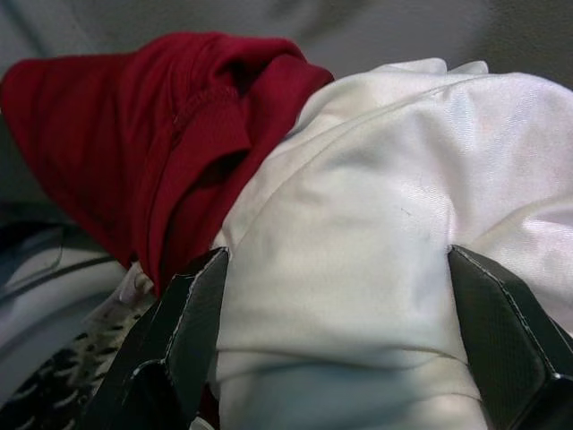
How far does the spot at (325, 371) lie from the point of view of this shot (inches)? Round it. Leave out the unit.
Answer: 3
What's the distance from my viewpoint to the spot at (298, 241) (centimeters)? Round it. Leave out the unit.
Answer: 10
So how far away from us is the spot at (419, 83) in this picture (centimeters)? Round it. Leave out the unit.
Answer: 12
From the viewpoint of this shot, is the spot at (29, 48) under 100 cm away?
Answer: Yes.
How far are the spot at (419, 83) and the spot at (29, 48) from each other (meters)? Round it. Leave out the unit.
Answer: 0.55
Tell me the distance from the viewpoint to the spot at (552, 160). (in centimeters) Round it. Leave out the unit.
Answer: 11
